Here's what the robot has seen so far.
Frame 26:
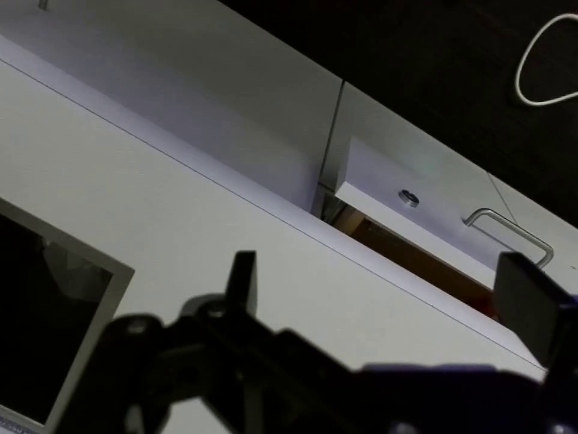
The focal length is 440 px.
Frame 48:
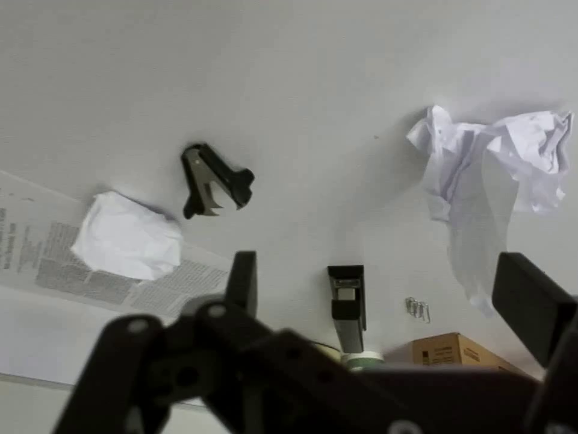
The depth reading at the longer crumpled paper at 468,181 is 260 millimetres.
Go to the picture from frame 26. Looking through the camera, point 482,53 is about 1076 millimetres away.
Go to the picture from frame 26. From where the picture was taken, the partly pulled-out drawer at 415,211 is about 461 millimetres away.
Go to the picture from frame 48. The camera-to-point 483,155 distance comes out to 250 millimetres.
